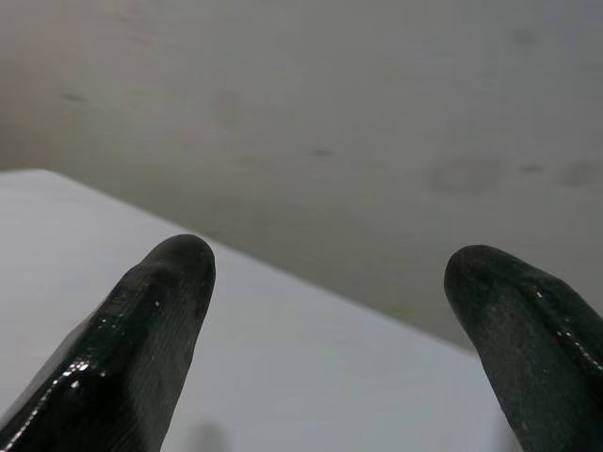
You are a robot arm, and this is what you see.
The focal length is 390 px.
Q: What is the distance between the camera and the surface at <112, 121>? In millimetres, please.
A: 750 mm.
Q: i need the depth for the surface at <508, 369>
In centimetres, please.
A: 7.7 cm.
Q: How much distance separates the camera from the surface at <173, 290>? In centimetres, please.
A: 7.2 cm.
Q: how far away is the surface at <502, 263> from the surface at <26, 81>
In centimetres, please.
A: 104.3 cm.
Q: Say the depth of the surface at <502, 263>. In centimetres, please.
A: 8.3 cm.
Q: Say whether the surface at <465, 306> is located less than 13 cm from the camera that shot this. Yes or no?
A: Yes.
